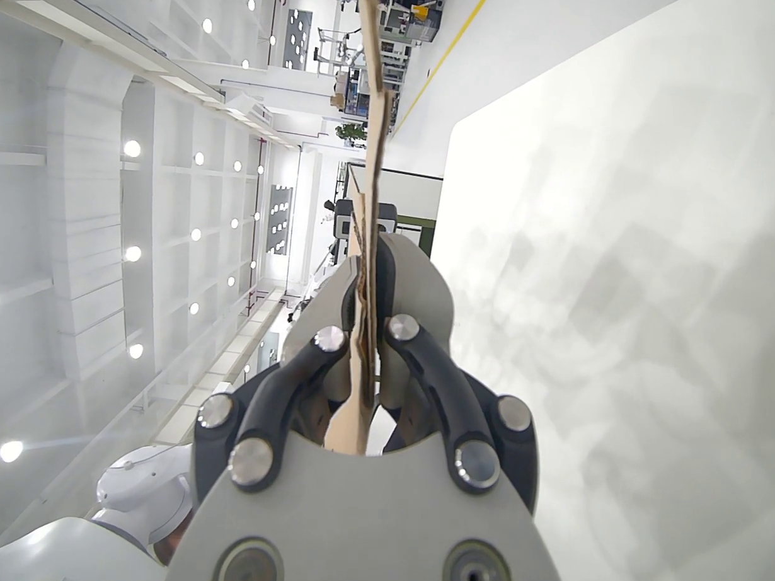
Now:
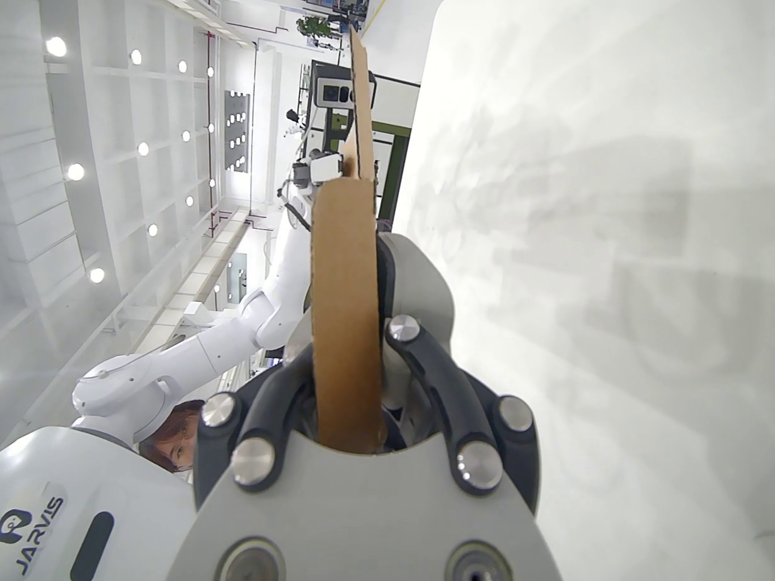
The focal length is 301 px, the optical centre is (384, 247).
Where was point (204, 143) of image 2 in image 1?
[249, 230]
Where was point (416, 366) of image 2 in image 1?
on the gripper
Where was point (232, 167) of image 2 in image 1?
[272, 250]
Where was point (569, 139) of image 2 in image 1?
[580, 252]
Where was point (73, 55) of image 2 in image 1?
[145, 155]
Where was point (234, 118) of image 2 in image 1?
[278, 208]
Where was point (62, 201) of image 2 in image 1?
[116, 279]
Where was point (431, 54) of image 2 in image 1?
[451, 163]
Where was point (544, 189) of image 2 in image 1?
[562, 297]
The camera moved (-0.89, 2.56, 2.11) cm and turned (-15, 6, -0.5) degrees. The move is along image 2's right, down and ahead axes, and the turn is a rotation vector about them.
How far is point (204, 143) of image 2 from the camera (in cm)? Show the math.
In image 1: (249, 230)
Lens distortion: small
Corrected for the turn = (249, 230) rotated by (15, -6, 0.5) degrees = (201, 143)
Disparity in x = 201 - 204 = -3 px, too small to triangulate
Depth by eye ≈ 604.2 cm
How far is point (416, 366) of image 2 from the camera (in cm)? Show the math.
In image 1: it moves with the camera, so can't triangulate
Depth by eye ≈ 7.8 cm
